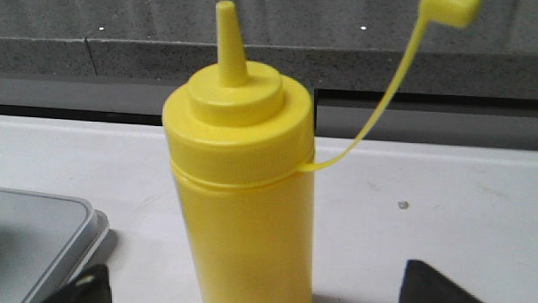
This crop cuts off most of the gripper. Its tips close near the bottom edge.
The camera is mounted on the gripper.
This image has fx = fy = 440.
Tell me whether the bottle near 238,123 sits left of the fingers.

Yes.

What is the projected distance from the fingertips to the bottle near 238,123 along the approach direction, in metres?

0.059m.

